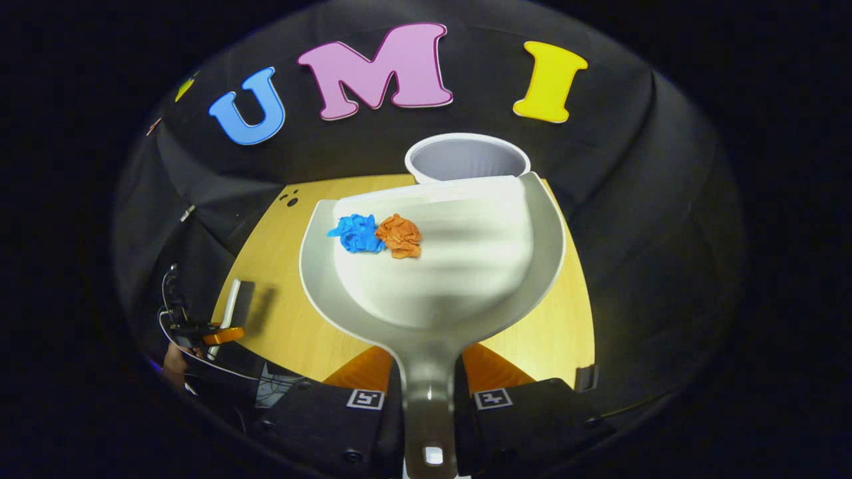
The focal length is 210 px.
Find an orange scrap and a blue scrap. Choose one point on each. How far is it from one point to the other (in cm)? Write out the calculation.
Orange scrap: at (397, 231), depth: about 17.0 cm
Blue scrap: at (356, 228), depth: about 17.9 cm
Difference across the image: about 3.8 cm
Depth difference = 17.9 - 17.0 = 0.9 cm
Total distance = sqrt(difference across the image^2 + depth difference^2) = sqrt(3.8^2 + 0.9^2) = 3.9 cm
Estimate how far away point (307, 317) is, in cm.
35.7
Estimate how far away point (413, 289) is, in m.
0.15
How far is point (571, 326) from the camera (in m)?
0.29
